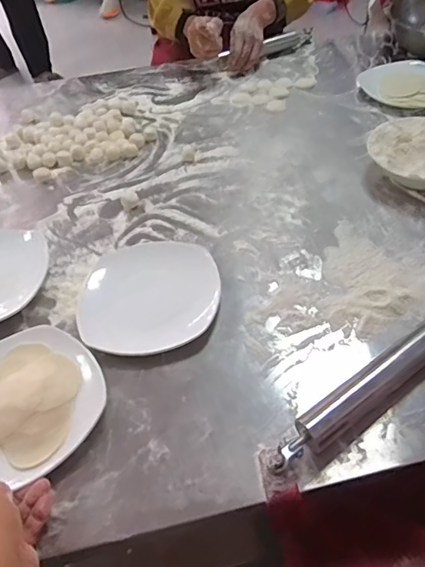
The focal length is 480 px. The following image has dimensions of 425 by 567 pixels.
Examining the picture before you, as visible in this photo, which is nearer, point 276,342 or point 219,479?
point 219,479

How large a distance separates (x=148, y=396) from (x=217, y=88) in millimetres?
730

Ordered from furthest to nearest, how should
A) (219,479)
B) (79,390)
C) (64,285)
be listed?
(64,285)
(79,390)
(219,479)

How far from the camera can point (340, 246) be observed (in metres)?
0.684

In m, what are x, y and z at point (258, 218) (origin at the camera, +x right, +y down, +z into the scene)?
(0.072, -0.102, 0.740)

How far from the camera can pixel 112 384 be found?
576mm

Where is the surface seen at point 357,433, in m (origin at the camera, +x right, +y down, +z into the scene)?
(0.152, 0.155, 0.508)

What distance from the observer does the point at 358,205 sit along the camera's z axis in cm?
73.3

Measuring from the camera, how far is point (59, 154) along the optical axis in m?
0.884

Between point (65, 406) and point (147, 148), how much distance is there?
0.525 meters

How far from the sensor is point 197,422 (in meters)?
0.538

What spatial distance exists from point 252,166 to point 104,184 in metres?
0.258

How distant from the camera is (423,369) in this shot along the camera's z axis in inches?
20.74

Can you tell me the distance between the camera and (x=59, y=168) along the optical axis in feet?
2.850

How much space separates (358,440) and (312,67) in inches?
34.07

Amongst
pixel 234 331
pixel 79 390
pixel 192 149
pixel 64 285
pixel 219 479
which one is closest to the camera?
pixel 219 479

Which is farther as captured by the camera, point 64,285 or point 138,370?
point 64,285

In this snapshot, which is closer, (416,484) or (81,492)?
(81,492)

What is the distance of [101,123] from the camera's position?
0.936m

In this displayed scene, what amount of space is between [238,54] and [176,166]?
1.229 ft

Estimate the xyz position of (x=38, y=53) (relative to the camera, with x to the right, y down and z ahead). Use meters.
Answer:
(-0.880, -1.173, 2.441)

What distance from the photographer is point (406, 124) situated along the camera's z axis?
0.788 meters

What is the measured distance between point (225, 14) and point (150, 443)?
1.095 metres
